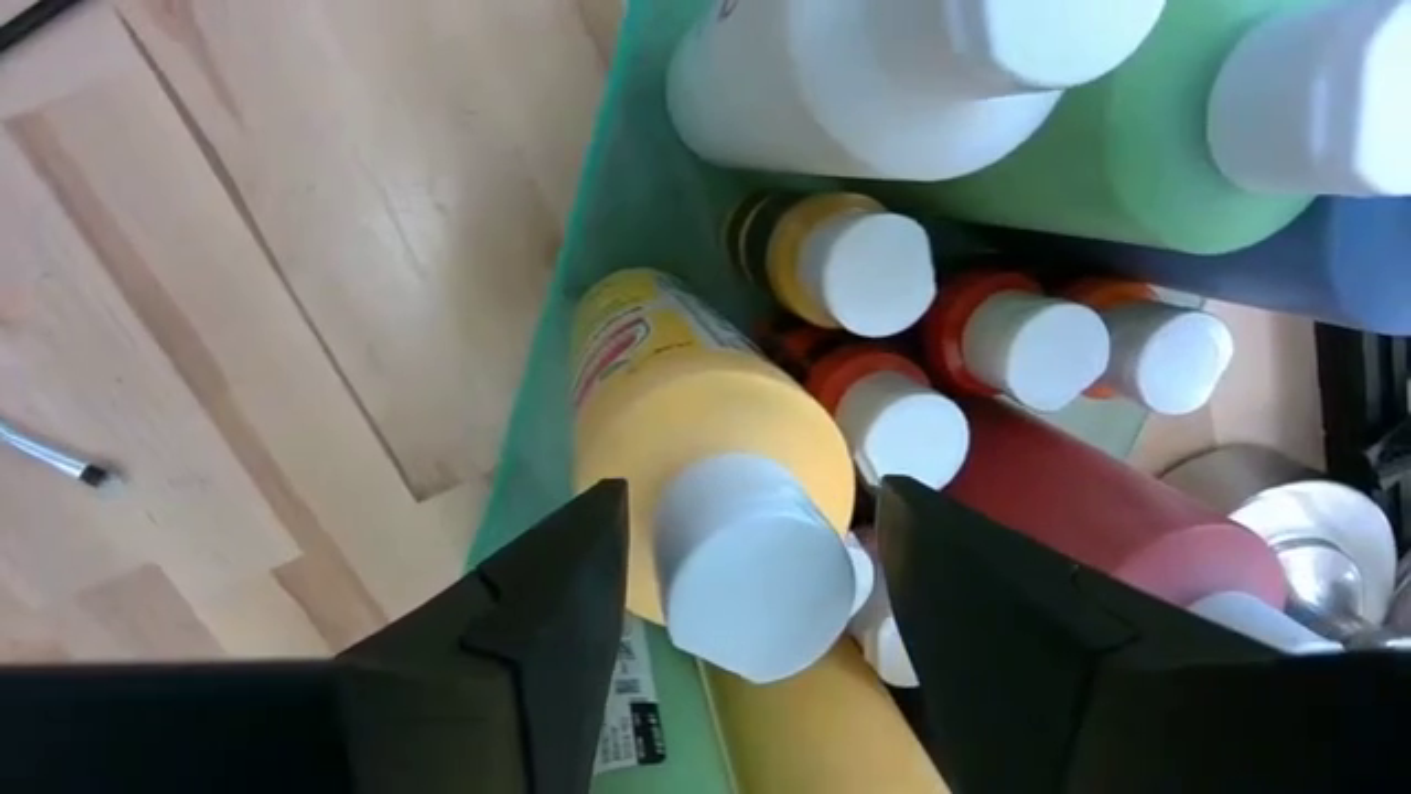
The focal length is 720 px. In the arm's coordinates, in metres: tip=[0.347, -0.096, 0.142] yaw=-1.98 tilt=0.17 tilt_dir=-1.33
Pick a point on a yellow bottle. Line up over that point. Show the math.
Yellow bottle: pixel (722, 444)
Going straight down, the gripper lands at: (773, 512)
Offset right in the image ≈ -0.006 m
Offset up in the image ≈ 0.007 m
Image right, in the arm's axes = (cos(yaw), sin(yaw)) = (cos(-1.98), sin(-1.98)) = (-0.398, -0.917)
Image up, in the arm's axes = (-sin(yaw), cos(yaw)) = (0.917, -0.398)
Move = offset right × image right + offset up × image up = -0.006 × (-0.398, -0.917) + 0.007 × (0.917, -0.398) = (0.009, 0.003) m
New position = tip + move = (0.347, -0.096) + (0.009, 0.003) = (0.356, -0.093) m
Length of the move = √(0.009² + 0.003²) = 0.009 m
Lined up before the move (within 0.02 m)? 0.009 < 0.02, so yes
